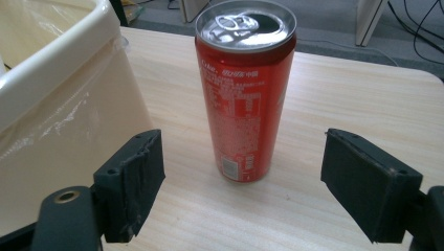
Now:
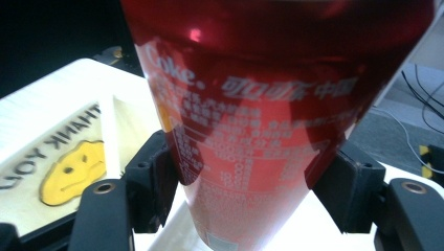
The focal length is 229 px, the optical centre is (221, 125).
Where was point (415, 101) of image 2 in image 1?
[405, 35]
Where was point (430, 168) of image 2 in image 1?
hidden
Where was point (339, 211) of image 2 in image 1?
on the gripper
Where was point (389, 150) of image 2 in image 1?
hidden
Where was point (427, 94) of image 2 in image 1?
[417, 25]
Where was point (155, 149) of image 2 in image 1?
on the gripper
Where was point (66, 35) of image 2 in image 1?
hidden
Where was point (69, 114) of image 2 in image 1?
out of view
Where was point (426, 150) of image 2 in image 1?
hidden
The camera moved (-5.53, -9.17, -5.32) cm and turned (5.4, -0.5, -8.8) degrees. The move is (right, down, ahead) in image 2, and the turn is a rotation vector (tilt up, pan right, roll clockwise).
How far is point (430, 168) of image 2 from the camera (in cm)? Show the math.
In image 1: hidden, so can't triangulate
Depth ~ 114.1 cm
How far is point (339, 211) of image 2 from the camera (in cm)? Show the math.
In image 1: it moves with the camera, so can't triangulate
Depth ~ 7.7 cm
